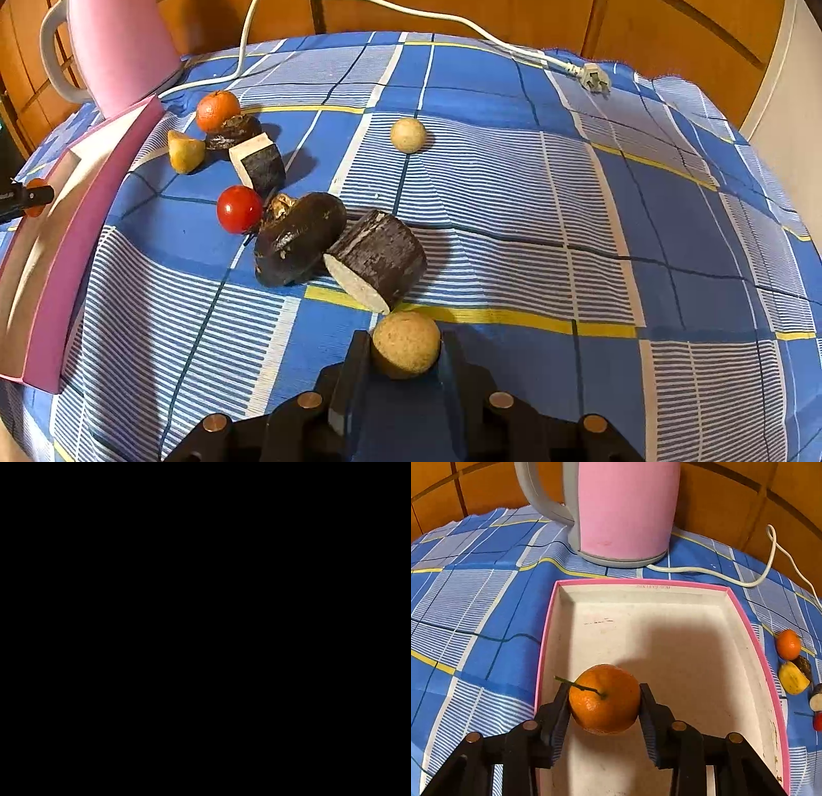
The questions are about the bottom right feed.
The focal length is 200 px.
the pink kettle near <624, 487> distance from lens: 16 cm
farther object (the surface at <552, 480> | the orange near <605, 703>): the surface at <552, 480>
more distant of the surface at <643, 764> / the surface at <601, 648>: the surface at <601, 648>
